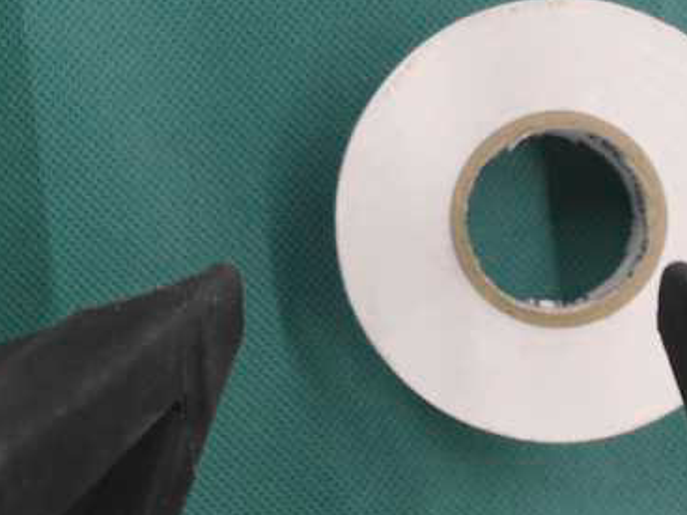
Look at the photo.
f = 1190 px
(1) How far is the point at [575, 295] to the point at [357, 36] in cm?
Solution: That's roughly 6 centimetres.
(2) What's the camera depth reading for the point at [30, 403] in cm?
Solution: It's 11 centimetres away.
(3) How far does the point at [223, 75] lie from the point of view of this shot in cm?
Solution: 22 centimetres.
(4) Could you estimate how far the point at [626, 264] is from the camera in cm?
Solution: Estimated at 21 centimetres.
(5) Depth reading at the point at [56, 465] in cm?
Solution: 11 centimetres.
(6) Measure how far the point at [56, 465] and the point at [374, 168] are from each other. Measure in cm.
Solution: Looks like 10 centimetres.
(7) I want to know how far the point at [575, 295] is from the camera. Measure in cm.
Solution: 22 centimetres, roughly.
